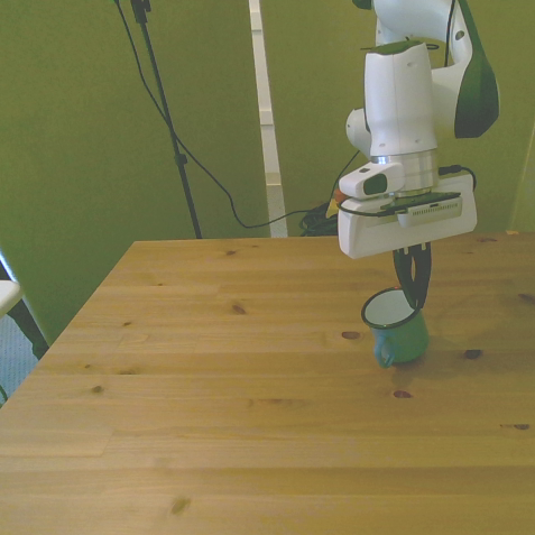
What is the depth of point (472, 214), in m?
0.617
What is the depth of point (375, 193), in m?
0.548
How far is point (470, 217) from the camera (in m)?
0.617
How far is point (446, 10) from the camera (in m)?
0.648
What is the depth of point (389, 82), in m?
0.517
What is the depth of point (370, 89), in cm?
53.5
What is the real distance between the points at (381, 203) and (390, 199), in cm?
1.3
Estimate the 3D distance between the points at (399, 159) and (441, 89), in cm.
12.8
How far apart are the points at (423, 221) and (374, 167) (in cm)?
10.1
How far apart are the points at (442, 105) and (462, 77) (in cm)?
4.3
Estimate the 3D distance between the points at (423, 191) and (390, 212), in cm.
5.0
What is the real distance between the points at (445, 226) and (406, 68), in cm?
21.1
